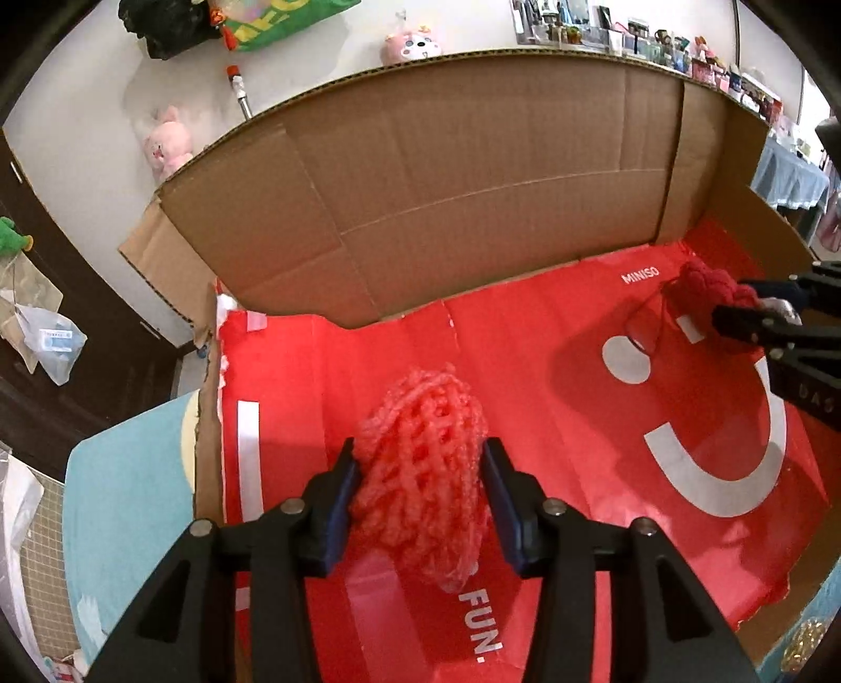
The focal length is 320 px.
1. How wide must the gripper open to fit around the red pom-pom near 419,504?
I'd say 4.0 centimeters.
2. From where this photo was taken, how far away is the red pom-pom near 419,504?
Somewhere near 9.5 centimeters.
